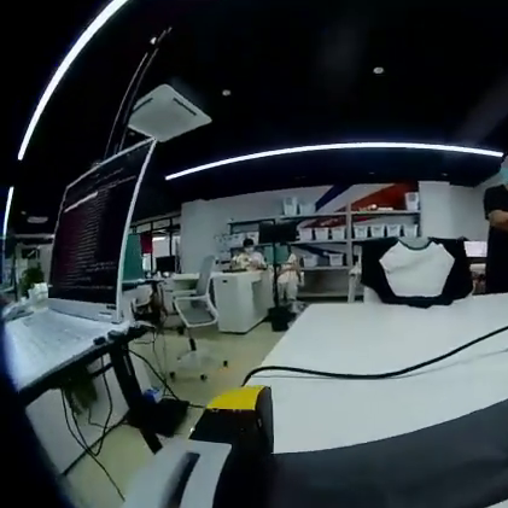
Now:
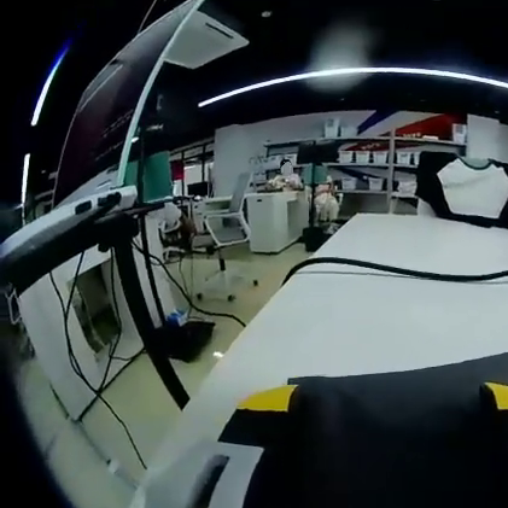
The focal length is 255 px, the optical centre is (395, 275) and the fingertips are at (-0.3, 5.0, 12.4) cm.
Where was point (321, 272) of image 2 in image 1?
[273, 376]
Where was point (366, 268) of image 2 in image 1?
[306, 374]
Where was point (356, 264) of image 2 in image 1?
[298, 371]
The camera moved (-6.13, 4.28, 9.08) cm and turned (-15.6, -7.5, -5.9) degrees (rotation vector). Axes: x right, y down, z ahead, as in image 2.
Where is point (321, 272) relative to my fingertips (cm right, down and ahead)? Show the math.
Match in image 1: (273, 376)
Lens distortion: too large to triangulate
Estimated depth ≈ 29.2 cm
Right of the camera ≈ -8.7 cm
Down from the camera ≈ -0.4 cm
From the fingertips = (right, down, depth) - fingertips = (-8.7, -0.4, 29.2) - (-0.3, 5.0, 12.4) = (-8.4, -5.4, 16.8) cm
If I closed now, would that point be between the fingertips? no
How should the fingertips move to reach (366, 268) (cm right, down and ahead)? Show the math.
Match in image 1: (306, 374)
Lens distortion: too large to triangulate
Estimated depth ≈ 30.9 cm
Right of the camera = (x - centre x) × depth / focal length = (366 - 395) × 30.9 / 255 = -3.5 cm
Down from the camera = (y - centre y) × depth / focal length = (268 - 275) × 30.9 / 255 = -0.8 cm
From the fingertips = (right, down, depth) - fingertips = (-3.5, -0.8, 30.9) - (-0.3, 5.0, 12.4) = (-3.2, -5.8, 18.5) cm
If I closed now, would that point be between the fingertips? no
